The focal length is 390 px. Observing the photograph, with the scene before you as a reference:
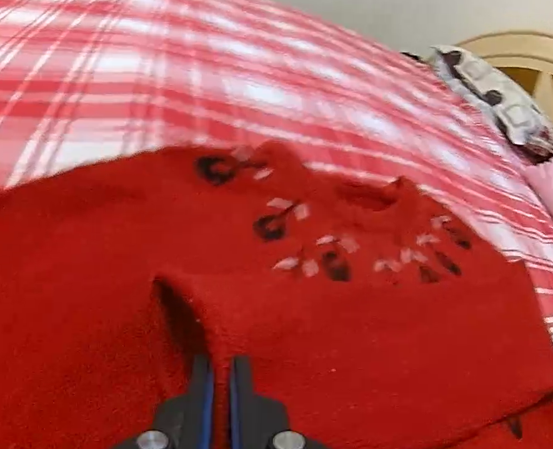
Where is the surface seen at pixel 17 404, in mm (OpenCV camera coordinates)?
(-98, 68, 109)

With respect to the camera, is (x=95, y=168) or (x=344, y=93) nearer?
(x=95, y=168)

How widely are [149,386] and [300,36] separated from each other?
0.789 meters

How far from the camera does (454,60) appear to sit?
1.192 metres

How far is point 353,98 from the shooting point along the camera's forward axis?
53.2 cm

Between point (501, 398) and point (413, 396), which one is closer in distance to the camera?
point (413, 396)

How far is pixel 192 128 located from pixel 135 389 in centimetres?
22.2

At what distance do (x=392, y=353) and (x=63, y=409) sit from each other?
0.567ft

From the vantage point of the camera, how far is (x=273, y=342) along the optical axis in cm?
17.5

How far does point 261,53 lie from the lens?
538mm

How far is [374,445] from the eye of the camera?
0.155 metres

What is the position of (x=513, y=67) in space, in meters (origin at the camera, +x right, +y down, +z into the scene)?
(0.998, -0.668, 1.262)

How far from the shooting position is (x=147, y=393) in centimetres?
13.2

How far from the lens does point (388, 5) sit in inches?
76.23

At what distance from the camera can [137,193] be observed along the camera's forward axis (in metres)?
0.209

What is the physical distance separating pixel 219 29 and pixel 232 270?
511 millimetres

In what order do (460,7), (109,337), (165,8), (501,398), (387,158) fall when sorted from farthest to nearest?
(460,7) → (165,8) → (387,158) → (501,398) → (109,337)
